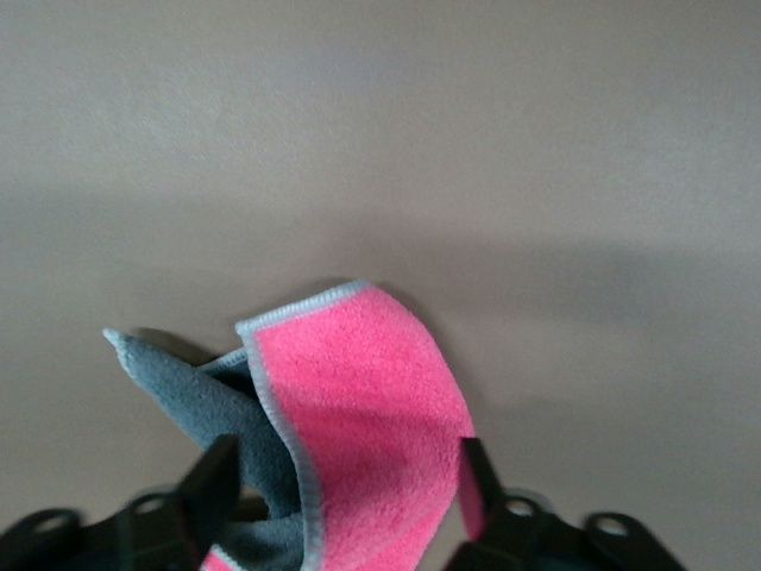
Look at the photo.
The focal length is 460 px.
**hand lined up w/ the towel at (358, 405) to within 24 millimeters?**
Yep.

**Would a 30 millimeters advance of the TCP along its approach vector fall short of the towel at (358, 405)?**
Nope.

